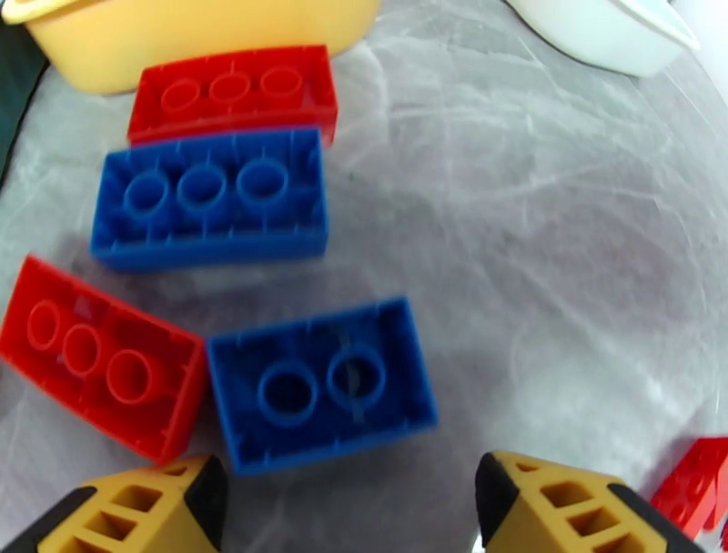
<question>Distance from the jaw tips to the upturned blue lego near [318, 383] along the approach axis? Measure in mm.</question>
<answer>Around 7 mm forward.</answer>
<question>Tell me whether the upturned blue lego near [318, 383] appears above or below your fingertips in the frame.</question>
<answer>In the frame, the upturned blue lego near [318, 383] is above the fingertips.</answer>
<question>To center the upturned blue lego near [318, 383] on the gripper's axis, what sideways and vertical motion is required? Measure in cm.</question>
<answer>You'd move 1.0 cm left and 2.6 cm up.</answer>
